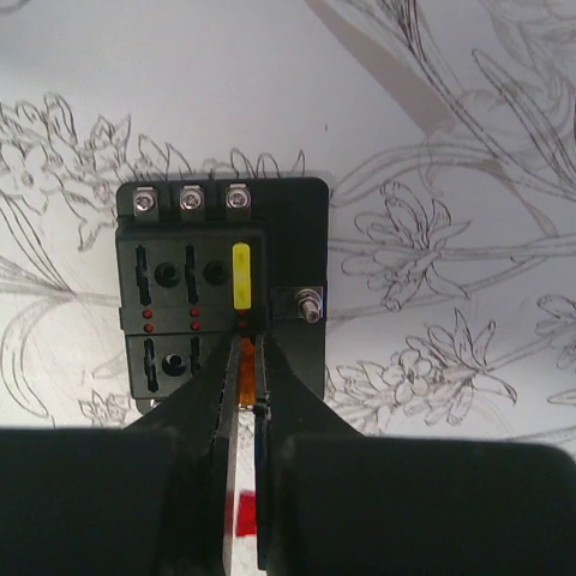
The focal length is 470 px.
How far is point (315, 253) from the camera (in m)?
0.162
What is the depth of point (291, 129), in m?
0.156
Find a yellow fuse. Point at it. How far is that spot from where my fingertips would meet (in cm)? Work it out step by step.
Where the fingertips would meet: pixel (234, 347), depth ≈ 14.9 cm
Yellow fuse: pixel (241, 251), depth ≈ 14.6 cm
Forward = object depth − fingertip depth = 14.6 − 14.9 = -0.3 cm
Right of the fingertips ≈ 0.2 cm
Down from the fingertips ≈ -3.0 cm
Distance = √(forward² + right² + down²) = √((-0.3)² + 0.2² + (-3.0)²) = 3.0 cm
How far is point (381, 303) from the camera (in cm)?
17.5
